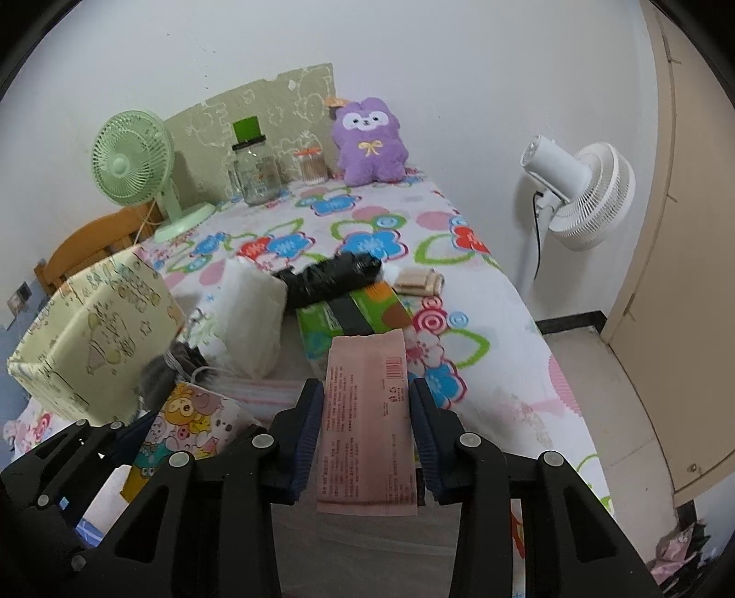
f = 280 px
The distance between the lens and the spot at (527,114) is 19.8 in.
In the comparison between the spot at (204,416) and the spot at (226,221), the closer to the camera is the spot at (204,416).
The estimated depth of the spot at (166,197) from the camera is 19.7 in.
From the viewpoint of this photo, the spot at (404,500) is 3.6 in away.
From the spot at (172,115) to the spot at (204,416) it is 31.0 in.
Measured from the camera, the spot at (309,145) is 22.7 in away.
